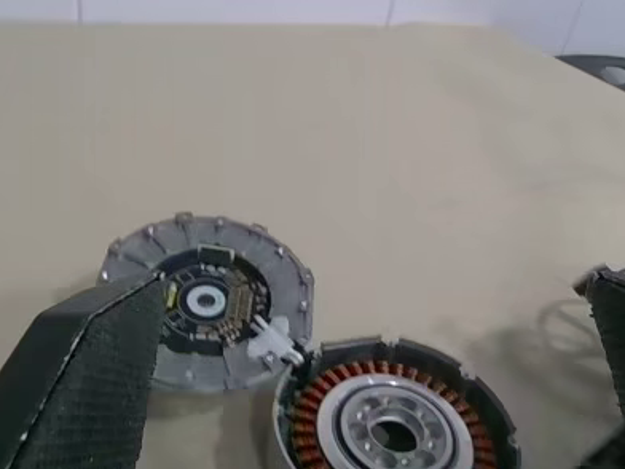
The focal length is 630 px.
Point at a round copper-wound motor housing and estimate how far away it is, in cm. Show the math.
Pixel: (394, 455)
Endpoints: (268, 457), (518, 457)
Size in pixels = 518 − 268 = 250 px
True size ≈ 8.0 cm
Depth = focal length × true size / size in pixels = 630 × 8.0 / 250 = 20.2 cm
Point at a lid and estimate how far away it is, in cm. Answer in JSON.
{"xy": [238, 287], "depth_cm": 22.9}
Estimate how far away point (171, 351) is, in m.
0.201
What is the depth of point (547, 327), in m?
0.322
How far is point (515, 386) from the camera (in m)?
0.282
